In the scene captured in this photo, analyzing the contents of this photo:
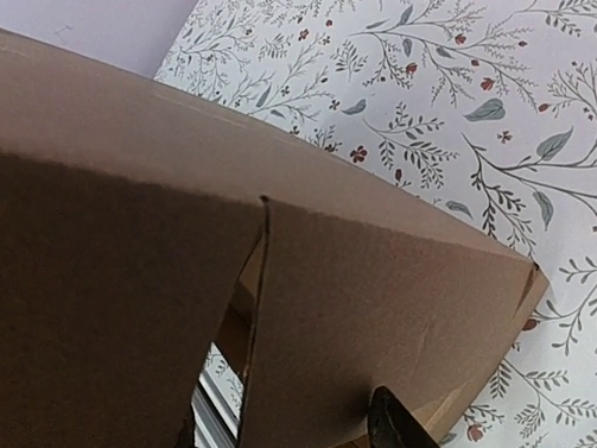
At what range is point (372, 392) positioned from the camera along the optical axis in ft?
0.33

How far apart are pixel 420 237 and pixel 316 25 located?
0.43 m

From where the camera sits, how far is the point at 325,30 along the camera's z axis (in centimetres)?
43.0

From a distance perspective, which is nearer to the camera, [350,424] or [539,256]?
[350,424]

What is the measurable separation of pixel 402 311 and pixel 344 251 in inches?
1.27

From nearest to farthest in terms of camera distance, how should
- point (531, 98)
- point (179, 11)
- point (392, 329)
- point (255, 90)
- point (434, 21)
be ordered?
point (392, 329) → point (531, 98) → point (434, 21) → point (255, 90) → point (179, 11)

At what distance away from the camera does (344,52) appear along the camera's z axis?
399mm

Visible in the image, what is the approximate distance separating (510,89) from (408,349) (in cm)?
25.4

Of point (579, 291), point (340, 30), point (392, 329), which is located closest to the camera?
point (392, 329)

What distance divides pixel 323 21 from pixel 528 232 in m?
0.33

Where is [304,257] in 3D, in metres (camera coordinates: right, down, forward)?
(0.001, 0.005, 0.064)

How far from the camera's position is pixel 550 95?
0.25 metres

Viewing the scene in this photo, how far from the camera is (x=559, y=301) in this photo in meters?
0.22

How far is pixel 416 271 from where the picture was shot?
0.09 metres

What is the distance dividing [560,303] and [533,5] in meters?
0.24

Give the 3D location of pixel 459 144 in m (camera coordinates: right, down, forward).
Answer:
(0.125, -0.060, 0.293)

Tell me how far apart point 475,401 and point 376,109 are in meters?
0.26

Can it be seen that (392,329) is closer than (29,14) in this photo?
Yes

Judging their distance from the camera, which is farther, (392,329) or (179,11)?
(179,11)

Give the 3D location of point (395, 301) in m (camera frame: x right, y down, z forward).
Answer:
(0.022, 0.017, 0.088)

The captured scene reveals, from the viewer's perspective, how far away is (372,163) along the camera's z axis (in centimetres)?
34.5

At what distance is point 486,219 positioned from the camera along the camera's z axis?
0.874ft

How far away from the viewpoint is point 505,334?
19.4 cm
